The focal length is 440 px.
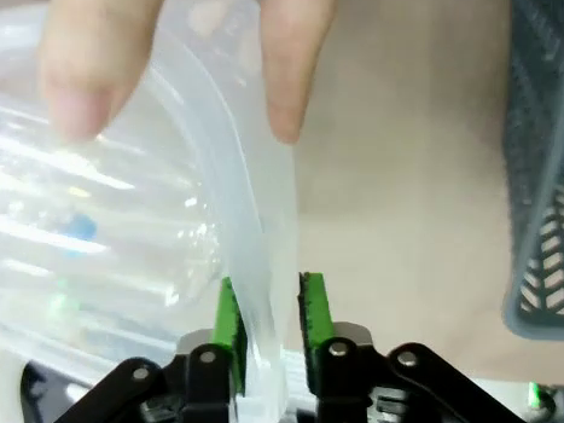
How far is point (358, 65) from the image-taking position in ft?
0.81

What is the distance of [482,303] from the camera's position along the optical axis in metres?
0.35

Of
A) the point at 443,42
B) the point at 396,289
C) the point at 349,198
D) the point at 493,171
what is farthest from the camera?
the point at 396,289

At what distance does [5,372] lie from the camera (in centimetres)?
61.8

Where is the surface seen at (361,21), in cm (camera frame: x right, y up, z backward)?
(4.5, 10.6, -22.8)

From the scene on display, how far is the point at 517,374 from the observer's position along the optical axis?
1.336 ft

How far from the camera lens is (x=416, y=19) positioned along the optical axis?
0.718ft

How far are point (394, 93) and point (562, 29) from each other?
0.15 meters

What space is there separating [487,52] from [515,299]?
0.448 feet

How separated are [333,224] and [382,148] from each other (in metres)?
0.08

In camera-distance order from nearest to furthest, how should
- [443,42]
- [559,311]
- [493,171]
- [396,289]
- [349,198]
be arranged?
[559,311] → [443,42] → [493,171] → [349,198] → [396,289]

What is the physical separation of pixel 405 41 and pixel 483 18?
47 millimetres

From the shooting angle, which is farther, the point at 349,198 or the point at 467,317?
the point at 467,317

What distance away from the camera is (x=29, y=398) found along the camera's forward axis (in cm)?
65.4

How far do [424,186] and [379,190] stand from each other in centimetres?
3.2

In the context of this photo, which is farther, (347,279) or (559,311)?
(347,279)

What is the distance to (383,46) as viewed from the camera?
23.5 cm

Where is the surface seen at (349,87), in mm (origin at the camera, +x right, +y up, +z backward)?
(42, 75, -258)

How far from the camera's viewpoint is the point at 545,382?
406 millimetres

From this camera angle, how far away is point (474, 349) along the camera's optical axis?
1.294 feet

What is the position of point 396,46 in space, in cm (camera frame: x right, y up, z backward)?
(6.6, 9.3, -23.2)

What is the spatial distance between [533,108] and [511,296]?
8.0 cm

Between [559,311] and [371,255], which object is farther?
[371,255]
